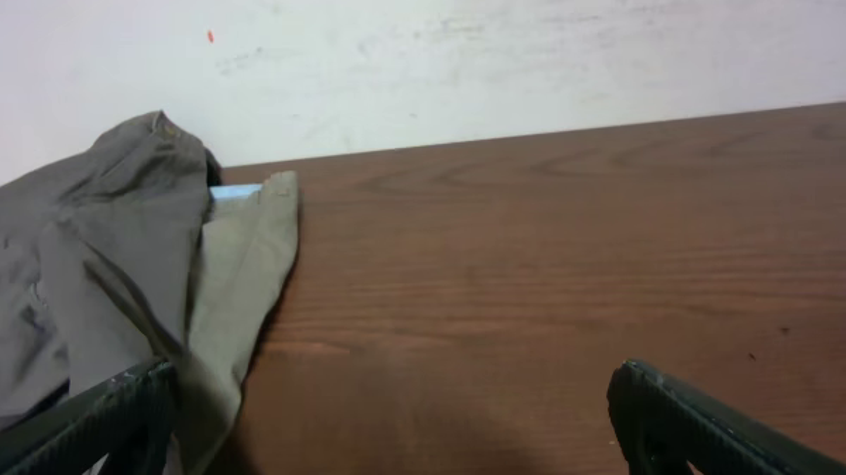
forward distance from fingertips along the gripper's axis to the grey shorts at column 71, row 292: 123 mm
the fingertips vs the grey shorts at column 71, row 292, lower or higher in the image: Lower
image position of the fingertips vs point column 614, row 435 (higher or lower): Higher
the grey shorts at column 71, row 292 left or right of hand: Left
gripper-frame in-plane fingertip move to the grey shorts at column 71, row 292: Left 168 mm / down 64 mm
